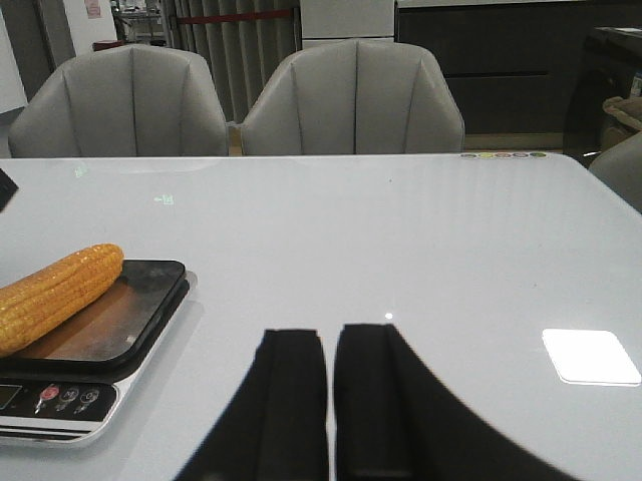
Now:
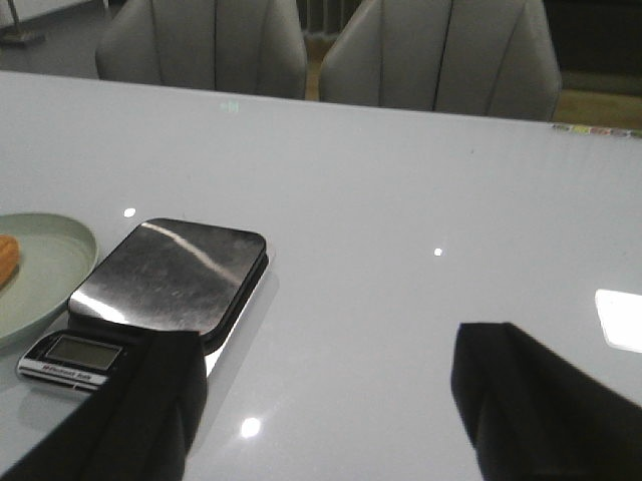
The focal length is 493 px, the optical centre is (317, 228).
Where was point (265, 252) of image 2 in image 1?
[184, 277]
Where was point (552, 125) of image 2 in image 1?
[460, 155]
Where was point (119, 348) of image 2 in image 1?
[20, 386]
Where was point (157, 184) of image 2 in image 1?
[70, 239]
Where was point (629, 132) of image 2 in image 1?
[529, 153]
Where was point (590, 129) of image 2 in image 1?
[495, 154]
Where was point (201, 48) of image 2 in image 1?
[120, 126]
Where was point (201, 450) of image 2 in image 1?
out of view
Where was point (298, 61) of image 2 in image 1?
[218, 127]
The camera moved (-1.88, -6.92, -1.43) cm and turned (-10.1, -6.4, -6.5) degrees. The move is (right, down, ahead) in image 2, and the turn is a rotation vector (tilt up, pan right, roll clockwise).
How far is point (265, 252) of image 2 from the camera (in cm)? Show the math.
In image 1: (184, 277)
Lens distortion: small
Corrected for the turn = (184, 277) rotated by (10.1, 6.4, 6.5) degrees = (242, 178)
Shift in y = 178 - 252 = -74 px
Pixels from centre = 178 - 228 = -50 px
Depth = (focal length * move down - pixels from centre * move ahead) / shift = (493 * (-6.92) - (-50) * (-1.43)) / (-74) = (-3411.56 - 71.5) / (-74) = -3483.06 / (-74) = 47.1 cm
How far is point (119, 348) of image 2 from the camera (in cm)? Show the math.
In image 1: (20, 386)
Lens distortion: small
Corrected for the turn = (20, 386) rotated by (10.1, 6.4, 6.5) degrees = (89, 260)
Shift in y = 260 - 348 = -88 px
Pixels from centre = 260 - 228 = 32 px
Depth = (focal length * move down - pixels from centre * move ahead) / shift = (493 * (-6.92) - 32 * (-1.43)) / (-88) = (-3411.56 - (-45.76)) / (-88) = -3365.8 / (-88) = 38.2 cm
